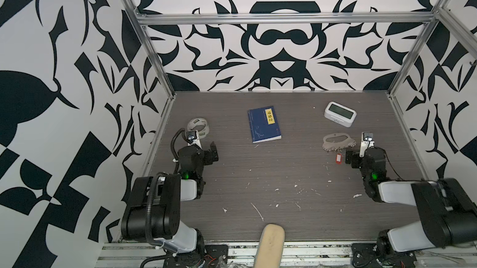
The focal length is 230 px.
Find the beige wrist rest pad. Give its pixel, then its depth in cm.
(269, 256), 72.4 cm
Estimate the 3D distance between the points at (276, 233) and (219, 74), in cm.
78.1
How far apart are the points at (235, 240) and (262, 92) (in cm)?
72.0
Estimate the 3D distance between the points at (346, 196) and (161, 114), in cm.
96.1
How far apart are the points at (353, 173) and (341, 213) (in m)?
0.177
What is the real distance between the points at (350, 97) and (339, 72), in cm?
16.0
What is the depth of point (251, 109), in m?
1.147
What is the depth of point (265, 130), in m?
1.068
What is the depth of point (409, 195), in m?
0.557
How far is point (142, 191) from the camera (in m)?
0.487
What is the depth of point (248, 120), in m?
1.111
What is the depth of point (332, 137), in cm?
106.0
